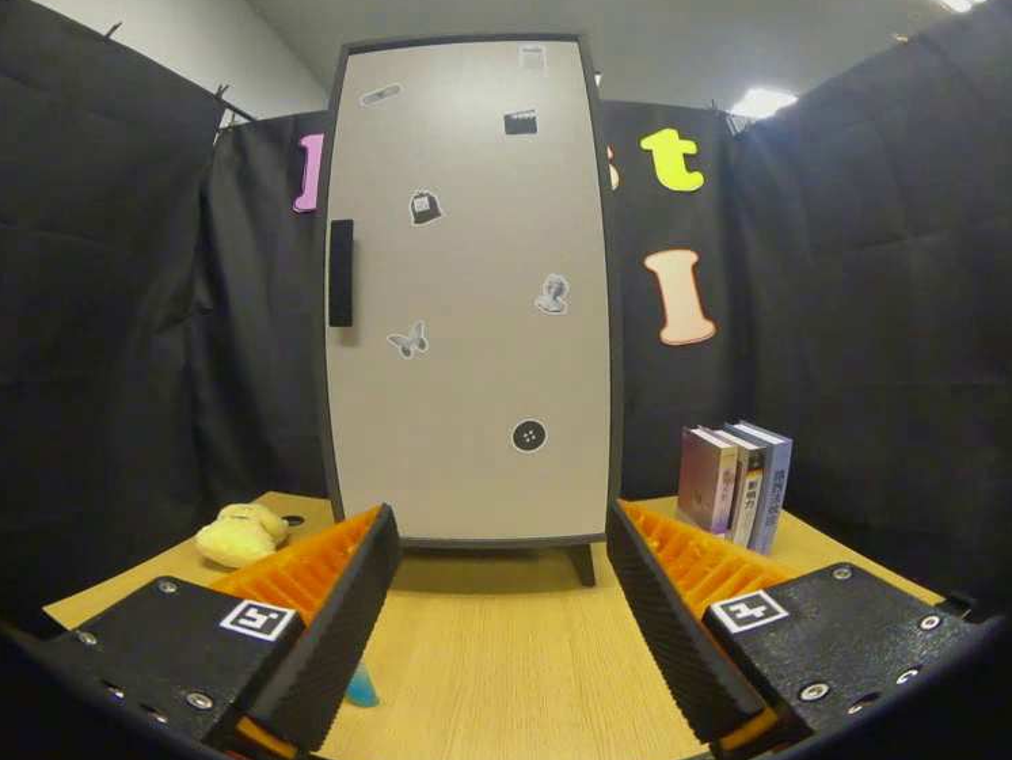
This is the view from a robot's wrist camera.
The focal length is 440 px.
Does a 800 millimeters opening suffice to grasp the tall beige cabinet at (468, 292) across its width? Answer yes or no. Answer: Yes.
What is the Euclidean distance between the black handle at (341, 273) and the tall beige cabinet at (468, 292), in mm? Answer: 153
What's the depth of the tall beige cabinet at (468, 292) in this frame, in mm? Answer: 509
